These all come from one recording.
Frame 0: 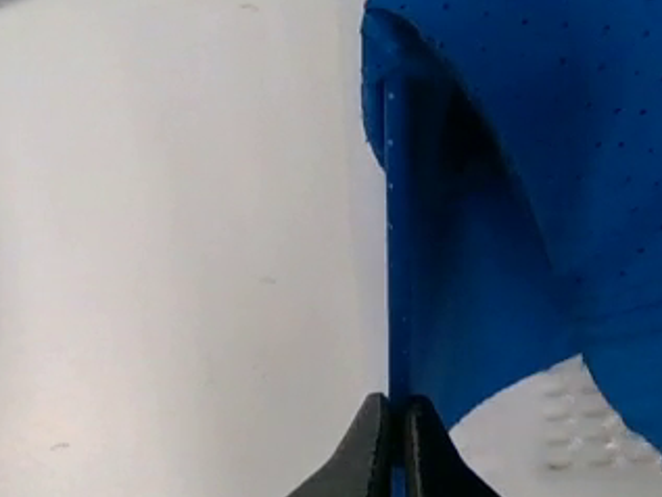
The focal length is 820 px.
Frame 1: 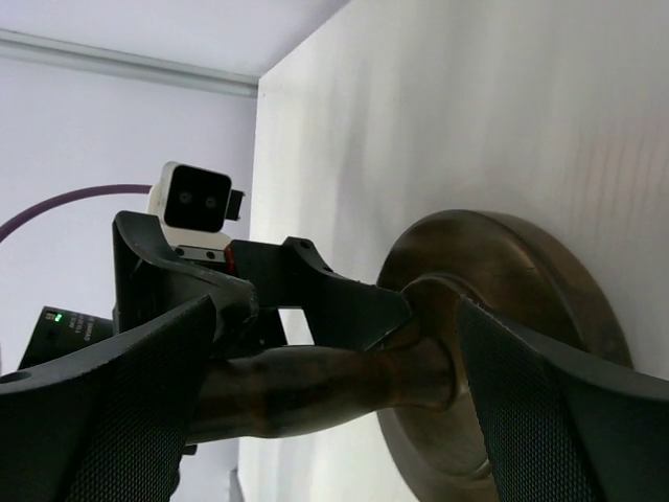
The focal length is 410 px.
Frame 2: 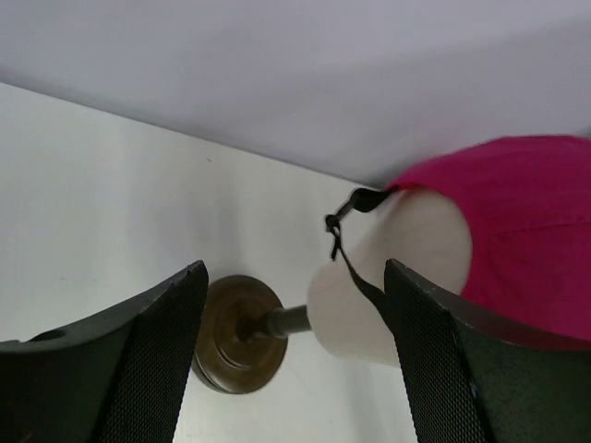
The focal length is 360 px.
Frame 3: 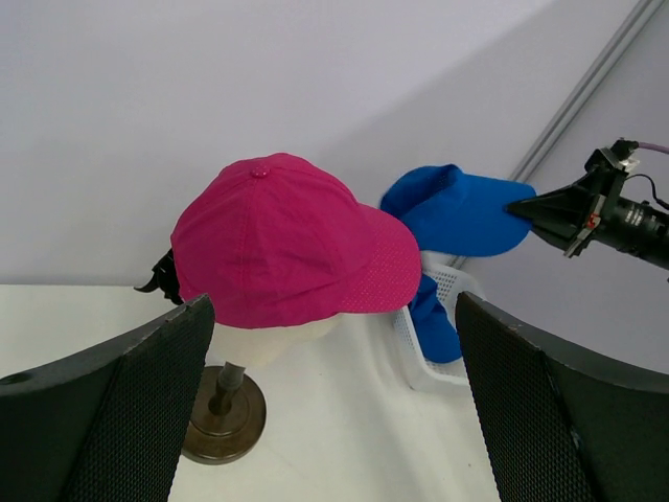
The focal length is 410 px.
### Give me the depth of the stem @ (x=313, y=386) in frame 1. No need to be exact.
It's roughly 16 cm from the lens.

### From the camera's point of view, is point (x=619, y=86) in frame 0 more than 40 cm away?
No.

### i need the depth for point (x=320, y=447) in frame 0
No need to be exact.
Depth: 34 cm.

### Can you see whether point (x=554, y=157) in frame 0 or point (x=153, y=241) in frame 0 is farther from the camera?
Point (x=153, y=241) in frame 0 is the farther one.

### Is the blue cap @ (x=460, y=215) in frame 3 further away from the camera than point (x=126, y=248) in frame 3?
No.

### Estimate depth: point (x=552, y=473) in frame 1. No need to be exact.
I'd say 8 cm.

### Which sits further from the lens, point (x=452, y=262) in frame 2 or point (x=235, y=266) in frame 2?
That would be point (x=235, y=266) in frame 2.

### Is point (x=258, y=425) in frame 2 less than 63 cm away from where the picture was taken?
Yes.

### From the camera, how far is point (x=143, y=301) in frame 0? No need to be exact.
Approximately 38 cm.

